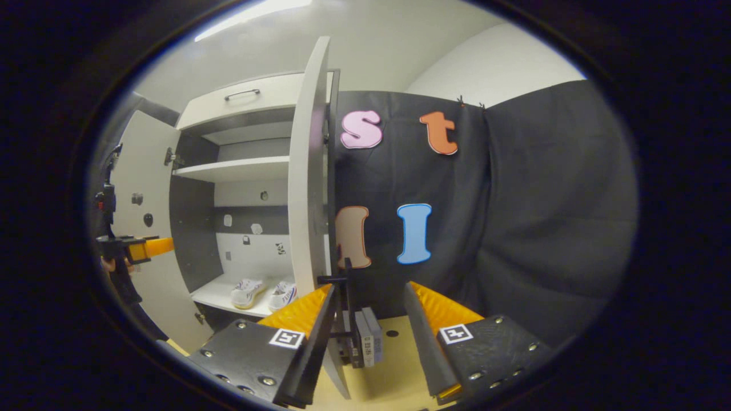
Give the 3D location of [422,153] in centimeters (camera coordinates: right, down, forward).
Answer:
(25.2, -28.7, 76.7)

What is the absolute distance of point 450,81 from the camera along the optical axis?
128.6 cm

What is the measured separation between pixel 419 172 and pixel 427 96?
22.04 inches

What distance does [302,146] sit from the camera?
0.129 metres

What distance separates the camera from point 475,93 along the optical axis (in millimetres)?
1006

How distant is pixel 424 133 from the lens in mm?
774

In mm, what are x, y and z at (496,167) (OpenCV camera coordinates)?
(687, -255, 774)

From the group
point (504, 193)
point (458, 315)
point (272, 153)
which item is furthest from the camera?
point (504, 193)

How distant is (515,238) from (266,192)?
3.516ft

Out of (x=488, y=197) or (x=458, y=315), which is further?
(x=488, y=197)

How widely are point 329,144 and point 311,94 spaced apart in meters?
0.245

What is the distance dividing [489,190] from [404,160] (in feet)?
1.618

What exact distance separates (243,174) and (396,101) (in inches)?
32.10

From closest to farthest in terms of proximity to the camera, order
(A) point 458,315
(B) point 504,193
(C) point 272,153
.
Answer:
(A) point 458,315
(C) point 272,153
(B) point 504,193

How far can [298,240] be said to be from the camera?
0.131 meters

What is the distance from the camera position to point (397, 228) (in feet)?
2.534

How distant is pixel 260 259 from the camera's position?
59.5cm

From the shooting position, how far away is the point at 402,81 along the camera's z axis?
6.447 feet

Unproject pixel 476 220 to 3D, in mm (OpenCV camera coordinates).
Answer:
(544, 60, 795)

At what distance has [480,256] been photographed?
78.9 cm

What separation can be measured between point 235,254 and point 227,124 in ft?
1.776

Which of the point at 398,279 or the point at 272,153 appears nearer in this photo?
the point at 272,153
